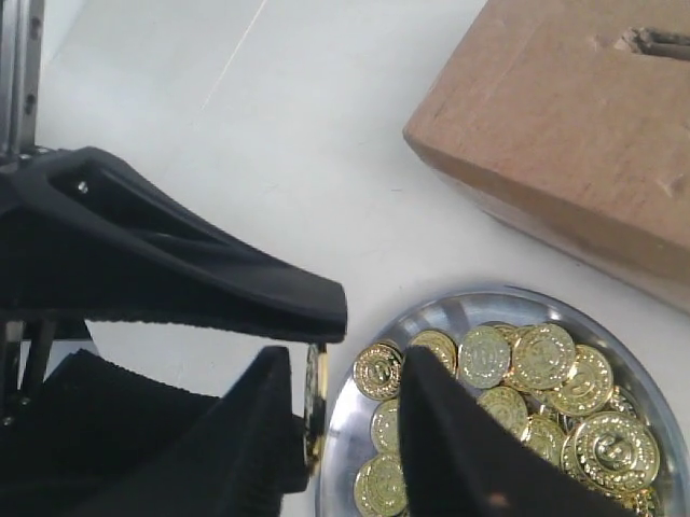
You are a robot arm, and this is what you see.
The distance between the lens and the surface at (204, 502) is 6.2 centimeters.
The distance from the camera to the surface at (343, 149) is 48.1 centimeters.
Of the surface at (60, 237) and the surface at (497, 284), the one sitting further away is the surface at (497, 284).
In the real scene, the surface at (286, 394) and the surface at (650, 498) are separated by 19.5 centimeters, point to point.
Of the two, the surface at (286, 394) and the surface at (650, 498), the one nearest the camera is the surface at (286, 394).
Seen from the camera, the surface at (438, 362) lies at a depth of 10.5 centimeters.
